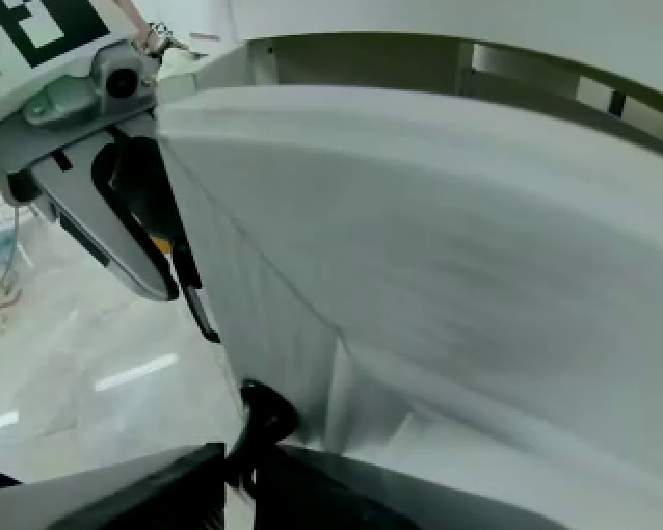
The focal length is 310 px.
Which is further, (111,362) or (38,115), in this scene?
(111,362)

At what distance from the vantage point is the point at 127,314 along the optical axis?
85.0 cm

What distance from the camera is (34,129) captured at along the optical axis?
0.11 meters

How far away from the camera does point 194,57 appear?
2.674 feet

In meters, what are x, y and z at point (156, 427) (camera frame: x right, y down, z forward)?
(-0.395, 0.388, 0.603)

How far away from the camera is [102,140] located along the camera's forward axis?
0.14m

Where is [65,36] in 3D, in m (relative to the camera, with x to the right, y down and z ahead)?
(-0.121, -0.120, 0.100)

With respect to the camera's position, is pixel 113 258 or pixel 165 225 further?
pixel 165 225

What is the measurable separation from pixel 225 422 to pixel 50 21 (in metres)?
0.73

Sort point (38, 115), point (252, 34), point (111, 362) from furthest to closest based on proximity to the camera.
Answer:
1. point (111, 362)
2. point (252, 34)
3. point (38, 115)

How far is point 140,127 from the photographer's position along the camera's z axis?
0.15 m

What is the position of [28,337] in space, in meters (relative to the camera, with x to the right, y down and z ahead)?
(-1.042, 0.249, 0.746)

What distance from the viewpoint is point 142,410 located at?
62.7cm

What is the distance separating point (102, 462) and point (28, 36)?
0.81 meters

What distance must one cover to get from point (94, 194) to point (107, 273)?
114.4 cm

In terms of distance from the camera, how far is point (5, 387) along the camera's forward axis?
1.953 ft

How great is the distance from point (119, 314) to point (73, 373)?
0.791ft

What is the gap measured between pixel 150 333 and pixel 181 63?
0.84 metres

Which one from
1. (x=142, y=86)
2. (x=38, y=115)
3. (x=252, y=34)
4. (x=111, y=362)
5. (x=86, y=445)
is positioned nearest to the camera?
(x=38, y=115)

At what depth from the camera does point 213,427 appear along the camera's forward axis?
2.037ft

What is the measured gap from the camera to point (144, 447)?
560mm

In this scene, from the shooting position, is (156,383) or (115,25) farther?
(156,383)

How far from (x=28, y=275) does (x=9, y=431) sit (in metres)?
0.81
